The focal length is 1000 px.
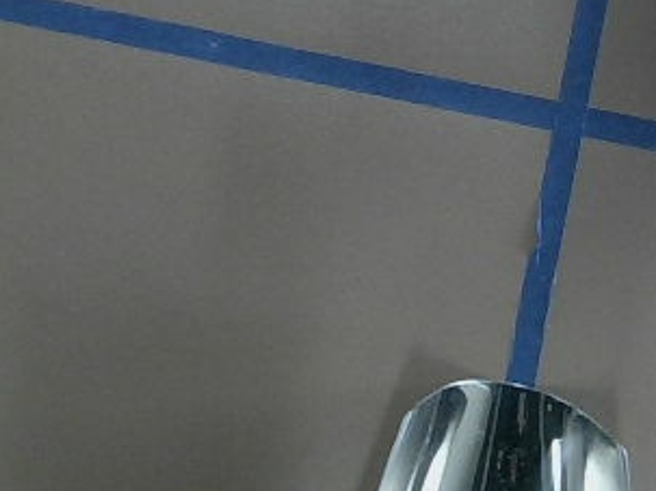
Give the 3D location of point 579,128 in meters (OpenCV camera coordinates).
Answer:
(0.084, -0.039, 0.328)

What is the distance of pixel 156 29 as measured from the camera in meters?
0.34

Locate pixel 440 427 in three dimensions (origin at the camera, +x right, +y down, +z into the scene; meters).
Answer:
(0.036, 0.058, 0.313)

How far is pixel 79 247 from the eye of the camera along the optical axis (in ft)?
1.09

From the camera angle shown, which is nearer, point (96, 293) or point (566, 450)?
point (566, 450)

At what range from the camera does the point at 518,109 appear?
0.33 metres

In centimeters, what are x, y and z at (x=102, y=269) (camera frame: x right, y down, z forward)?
(-7.2, 0.8, 33.2)

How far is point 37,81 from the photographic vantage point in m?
0.34

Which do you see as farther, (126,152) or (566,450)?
(126,152)

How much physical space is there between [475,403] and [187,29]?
15.3cm

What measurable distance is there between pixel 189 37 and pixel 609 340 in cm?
17.0

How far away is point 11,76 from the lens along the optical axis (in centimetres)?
33.6

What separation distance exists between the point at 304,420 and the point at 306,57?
0.391 feet

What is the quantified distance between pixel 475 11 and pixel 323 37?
0.167 ft

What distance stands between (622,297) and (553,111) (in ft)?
0.22

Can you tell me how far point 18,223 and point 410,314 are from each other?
0.13 m

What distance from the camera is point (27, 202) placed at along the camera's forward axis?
0.33 m

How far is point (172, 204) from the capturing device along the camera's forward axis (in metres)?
0.33

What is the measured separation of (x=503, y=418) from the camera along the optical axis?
314 millimetres

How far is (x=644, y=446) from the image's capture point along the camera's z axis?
323 mm
